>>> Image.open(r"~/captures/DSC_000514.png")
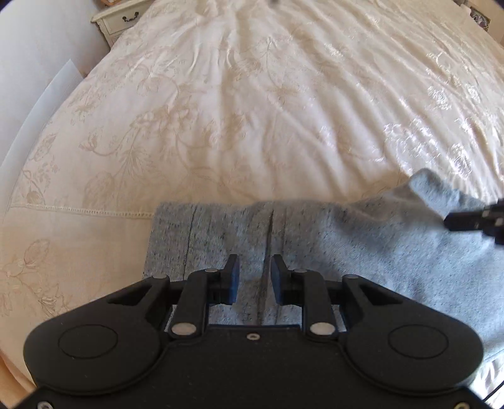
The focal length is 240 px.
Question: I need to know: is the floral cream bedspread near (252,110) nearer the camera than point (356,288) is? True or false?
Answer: False.

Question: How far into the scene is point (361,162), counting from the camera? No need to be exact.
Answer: Around 249mm.

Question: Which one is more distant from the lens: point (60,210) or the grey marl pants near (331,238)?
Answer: Point (60,210).

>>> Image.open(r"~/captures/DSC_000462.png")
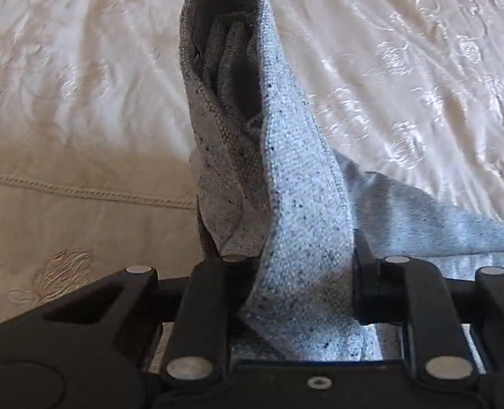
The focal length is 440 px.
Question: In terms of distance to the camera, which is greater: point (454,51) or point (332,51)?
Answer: Point (454,51).

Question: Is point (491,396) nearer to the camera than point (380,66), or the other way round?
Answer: Point (491,396).

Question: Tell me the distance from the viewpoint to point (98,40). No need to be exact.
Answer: Around 398mm.

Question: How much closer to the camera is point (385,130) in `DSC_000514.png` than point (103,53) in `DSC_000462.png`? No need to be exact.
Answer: 128mm.

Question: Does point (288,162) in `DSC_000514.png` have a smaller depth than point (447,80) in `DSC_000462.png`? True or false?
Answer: True.

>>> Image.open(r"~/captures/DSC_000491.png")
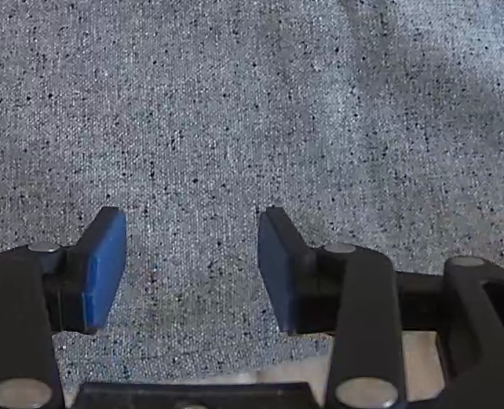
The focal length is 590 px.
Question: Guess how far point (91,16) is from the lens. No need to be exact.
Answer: Around 221mm.

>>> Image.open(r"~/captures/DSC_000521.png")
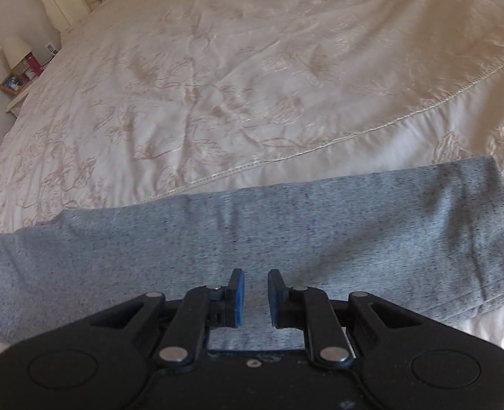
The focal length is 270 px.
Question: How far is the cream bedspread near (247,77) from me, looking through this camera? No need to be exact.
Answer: Around 409mm.

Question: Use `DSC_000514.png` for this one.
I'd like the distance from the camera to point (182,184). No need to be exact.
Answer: Around 250mm.

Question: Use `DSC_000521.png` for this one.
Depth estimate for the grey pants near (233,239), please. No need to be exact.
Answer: Around 266mm.

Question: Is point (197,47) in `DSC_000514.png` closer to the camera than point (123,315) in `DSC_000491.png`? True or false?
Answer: False.

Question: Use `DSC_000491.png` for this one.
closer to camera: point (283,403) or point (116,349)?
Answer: Point (283,403).

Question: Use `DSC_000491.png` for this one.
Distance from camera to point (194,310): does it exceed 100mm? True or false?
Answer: True.

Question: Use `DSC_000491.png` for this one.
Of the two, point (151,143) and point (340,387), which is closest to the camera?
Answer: Point (340,387).

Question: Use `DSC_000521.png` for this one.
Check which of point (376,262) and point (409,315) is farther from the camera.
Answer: Point (376,262).

